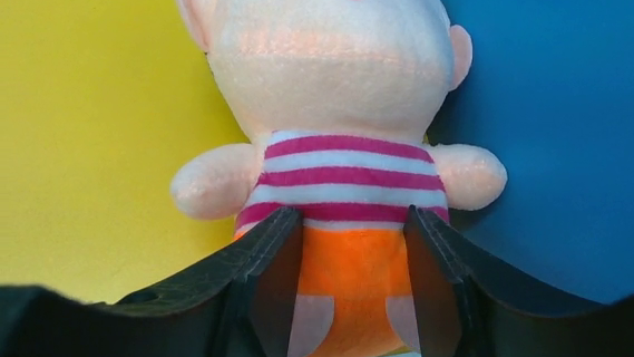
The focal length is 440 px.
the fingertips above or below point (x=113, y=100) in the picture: Below
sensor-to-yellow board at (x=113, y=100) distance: 20.9 cm
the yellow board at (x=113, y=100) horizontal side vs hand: Left
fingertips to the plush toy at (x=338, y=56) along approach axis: 3.5 cm
